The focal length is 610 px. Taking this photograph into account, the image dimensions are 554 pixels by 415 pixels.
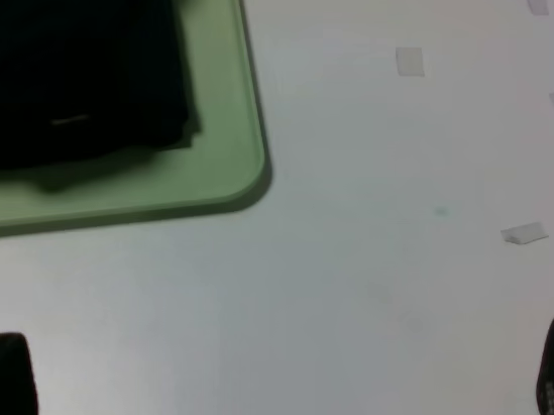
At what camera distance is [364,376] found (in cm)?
35.8

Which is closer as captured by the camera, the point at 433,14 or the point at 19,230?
the point at 19,230

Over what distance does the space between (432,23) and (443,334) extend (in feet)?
0.873

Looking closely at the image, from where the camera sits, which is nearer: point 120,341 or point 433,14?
point 120,341

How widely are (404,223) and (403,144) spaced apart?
6.6 centimetres

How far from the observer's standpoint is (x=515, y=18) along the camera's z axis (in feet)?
1.690

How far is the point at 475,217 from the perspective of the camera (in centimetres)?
41.5

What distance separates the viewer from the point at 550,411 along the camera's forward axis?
3.82 inches

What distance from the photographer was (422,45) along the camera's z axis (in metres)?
0.496

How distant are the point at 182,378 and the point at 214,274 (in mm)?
68

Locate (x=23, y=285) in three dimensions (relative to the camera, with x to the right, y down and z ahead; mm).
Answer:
(-158, 48, 380)

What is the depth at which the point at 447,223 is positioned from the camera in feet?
1.351

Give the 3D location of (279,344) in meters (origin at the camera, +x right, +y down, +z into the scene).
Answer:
(0.001, 0.082, 0.366)

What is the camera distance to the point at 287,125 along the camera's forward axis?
0.451 metres

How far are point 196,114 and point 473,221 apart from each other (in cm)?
20.8

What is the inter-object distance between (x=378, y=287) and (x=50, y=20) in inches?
10.04

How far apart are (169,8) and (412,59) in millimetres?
193

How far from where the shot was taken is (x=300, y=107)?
460 millimetres

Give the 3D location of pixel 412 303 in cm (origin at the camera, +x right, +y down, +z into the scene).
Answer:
(8.4, 6.0, 38.2)

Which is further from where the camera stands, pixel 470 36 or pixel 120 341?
pixel 470 36

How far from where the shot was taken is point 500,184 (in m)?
0.429
